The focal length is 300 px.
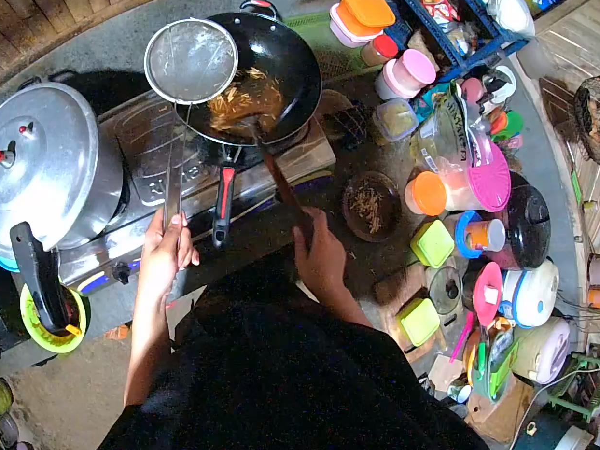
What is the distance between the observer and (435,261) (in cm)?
78.8

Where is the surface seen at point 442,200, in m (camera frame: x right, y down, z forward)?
(0.428, -0.073, 0.809)

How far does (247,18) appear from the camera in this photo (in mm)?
589

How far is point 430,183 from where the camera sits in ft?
2.62

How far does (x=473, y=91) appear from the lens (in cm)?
67.6

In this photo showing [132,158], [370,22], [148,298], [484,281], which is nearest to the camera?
[148,298]

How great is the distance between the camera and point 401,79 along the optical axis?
0.75 m

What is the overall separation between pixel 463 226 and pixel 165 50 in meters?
0.85

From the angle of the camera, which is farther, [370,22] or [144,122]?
[370,22]

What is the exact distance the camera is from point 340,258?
1.474 ft

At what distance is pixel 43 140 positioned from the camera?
0.30 m

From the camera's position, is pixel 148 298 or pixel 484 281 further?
pixel 484 281

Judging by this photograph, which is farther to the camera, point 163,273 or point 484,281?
point 484,281

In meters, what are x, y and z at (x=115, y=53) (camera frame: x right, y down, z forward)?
(-0.420, -0.428, 0.522)

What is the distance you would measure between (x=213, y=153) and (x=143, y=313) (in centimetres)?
39.2

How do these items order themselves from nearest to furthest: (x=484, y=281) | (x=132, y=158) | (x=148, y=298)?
(x=148, y=298) < (x=132, y=158) < (x=484, y=281)

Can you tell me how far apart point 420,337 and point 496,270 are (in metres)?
0.37

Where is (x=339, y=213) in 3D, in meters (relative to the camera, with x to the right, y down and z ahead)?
(0.105, -0.032, 0.788)

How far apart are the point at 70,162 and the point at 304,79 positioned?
0.52 m

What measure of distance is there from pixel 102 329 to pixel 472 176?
3.558ft

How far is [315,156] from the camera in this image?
26.63 inches

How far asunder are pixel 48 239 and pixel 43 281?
64mm

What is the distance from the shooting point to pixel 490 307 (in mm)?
843
